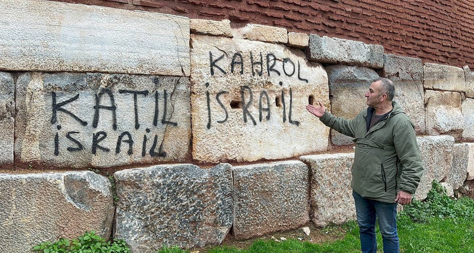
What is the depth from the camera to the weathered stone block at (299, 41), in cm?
459.4
